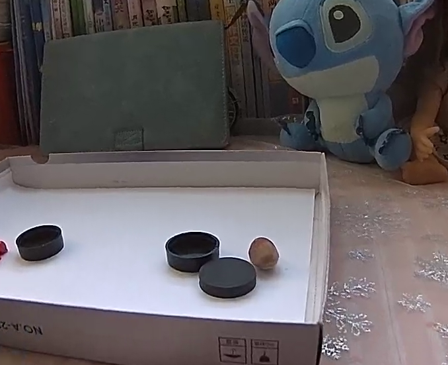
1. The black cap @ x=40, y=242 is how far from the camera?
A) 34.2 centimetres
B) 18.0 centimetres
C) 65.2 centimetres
A) 34.2 centimetres
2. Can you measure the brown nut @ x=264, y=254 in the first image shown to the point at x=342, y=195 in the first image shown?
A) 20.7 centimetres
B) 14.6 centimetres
B) 14.6 centimetres
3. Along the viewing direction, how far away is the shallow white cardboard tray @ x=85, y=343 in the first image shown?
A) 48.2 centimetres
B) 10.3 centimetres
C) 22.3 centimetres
C) 22.3 centimetres
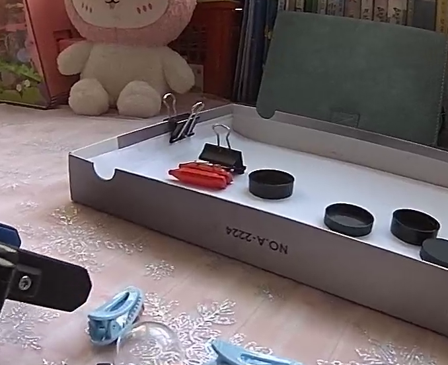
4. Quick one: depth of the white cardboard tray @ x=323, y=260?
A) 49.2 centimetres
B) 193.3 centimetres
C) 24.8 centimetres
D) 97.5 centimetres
C) 24.8 centimetres
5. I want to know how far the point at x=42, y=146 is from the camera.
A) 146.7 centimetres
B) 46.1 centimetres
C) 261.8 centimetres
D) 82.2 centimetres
B) 46.1 centimetres
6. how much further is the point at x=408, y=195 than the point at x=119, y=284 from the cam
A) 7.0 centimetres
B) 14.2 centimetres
B) 14.2 centimetres
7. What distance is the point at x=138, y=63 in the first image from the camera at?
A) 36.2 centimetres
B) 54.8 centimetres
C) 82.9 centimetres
B) 54.8 centimetres
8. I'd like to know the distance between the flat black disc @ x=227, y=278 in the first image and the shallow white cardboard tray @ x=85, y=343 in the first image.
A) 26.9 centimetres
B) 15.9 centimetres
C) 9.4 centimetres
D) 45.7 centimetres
C) 9.4 centimetres
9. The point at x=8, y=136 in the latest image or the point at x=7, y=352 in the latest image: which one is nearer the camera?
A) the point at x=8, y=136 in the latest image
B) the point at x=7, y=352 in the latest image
B) the point at x=7, y=352 in the latest image
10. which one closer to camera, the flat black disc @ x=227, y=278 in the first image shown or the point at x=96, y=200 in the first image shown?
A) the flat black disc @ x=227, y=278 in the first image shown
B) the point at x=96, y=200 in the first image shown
A) the flat black disc @ x=227, y=278 in the first image shown
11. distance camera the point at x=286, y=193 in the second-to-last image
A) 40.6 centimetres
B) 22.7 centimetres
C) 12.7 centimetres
A) 40.6 centimetres
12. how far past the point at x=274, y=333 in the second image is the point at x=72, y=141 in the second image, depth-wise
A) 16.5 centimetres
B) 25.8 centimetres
B) 25.8 centimetres
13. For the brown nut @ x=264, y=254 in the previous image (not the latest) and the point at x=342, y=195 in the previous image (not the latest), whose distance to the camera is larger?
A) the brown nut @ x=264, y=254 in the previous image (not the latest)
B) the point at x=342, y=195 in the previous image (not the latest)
B) the point at x=342, y=195 in the previous image (not the latest)
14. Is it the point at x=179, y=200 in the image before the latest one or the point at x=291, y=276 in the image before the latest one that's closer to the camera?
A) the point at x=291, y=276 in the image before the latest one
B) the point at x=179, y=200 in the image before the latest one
A) the point at x=291, y=276 in the image before the latest one
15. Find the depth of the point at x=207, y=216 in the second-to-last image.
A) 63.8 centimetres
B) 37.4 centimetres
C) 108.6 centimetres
B) 37.4 centimetres
